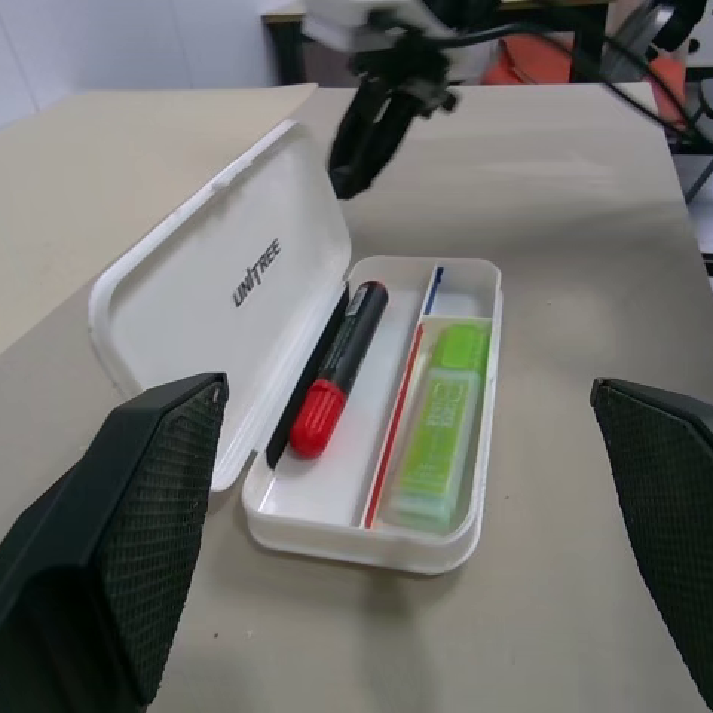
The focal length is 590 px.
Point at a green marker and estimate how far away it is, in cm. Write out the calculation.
Position in the image: (424, 493)
Edges: (416, 419), (469, 433)
Apparent span = sqrt((469 - 416)**2 + (433 - 419)**2) = 55 px
Real span ~ 2.3 cm
Depth = focal length * real span / apparent span = 590 * 2.3 / 55 = 24.7 cm
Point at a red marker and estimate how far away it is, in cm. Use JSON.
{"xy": [324, 401], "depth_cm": 25.9}
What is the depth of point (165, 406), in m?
0.079
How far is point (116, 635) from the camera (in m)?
0.061
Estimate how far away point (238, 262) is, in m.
0.248
